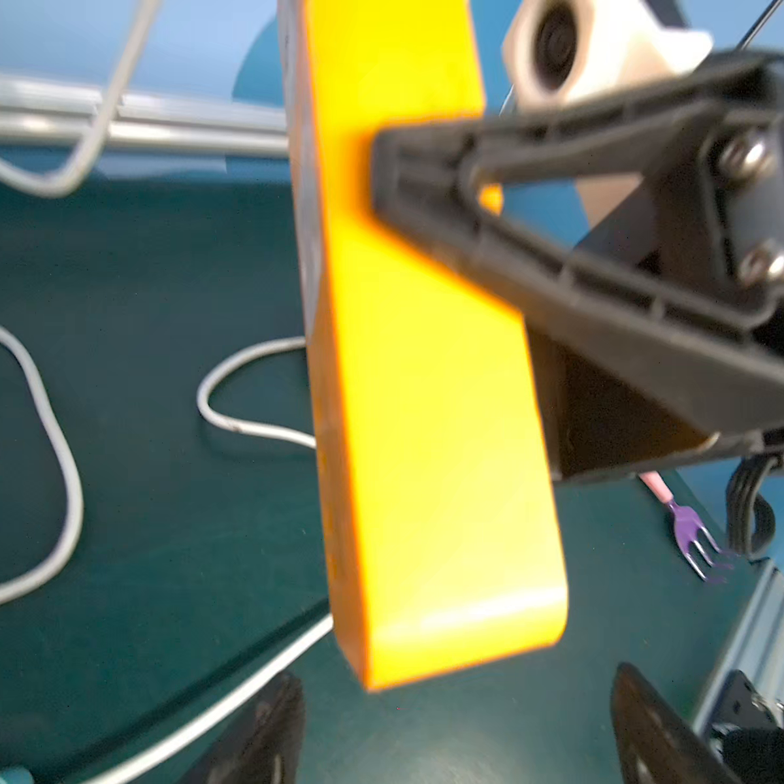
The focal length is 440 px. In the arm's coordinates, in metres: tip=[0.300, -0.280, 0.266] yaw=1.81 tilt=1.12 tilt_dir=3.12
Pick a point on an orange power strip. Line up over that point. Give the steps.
Orange power strip: pixel (419, 407)
Spot straight below the gripper: (454, 671)
Offset right in the image ≈ -0.029 m
Offset up in the image ≈ 0.030 m
Image right, in the arm's axes = (cos(yaw), sin(yaw)) = (cos(1.81), sin(1.81)) = (-0.237, 0.972)
Image up, in the arm's axes = (-sin(yaw), cos(yaw)) = (-0.972, -0.237)
Move = offset right × image right + offset up × image up = -0.029 × (-0.237, 0.972) + 0.030 × (-0.972, -0.237) = (-0.022, -0.035) m
Target = tip + move = (0.300, -0.280) + (-0.022, -0.035) = (0.278, -0.315) m
Length of the move = √((-0.022)² + (-0.035)²) = 0.041 m
Lined up already (within 0.02 m)? 0.041 ≥ 0.02, so no
